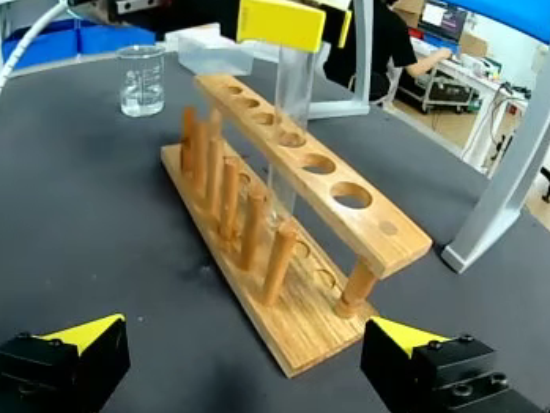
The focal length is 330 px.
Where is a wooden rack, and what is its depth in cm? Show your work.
Position in the image: (309, 309)
Edge pixels: (223, 271), (330, 149)
Size in pixels = sqrt((330 - 223)^2 + (271 - 149)^2) = 162 px
True size: about 10.2 cm
Distance from the camera = focal length * true size / size in pixels = 330 * 10.2 / 162 = 20.8 cm
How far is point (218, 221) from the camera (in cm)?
24.2
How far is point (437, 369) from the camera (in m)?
0.060
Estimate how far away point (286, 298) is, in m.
0.195
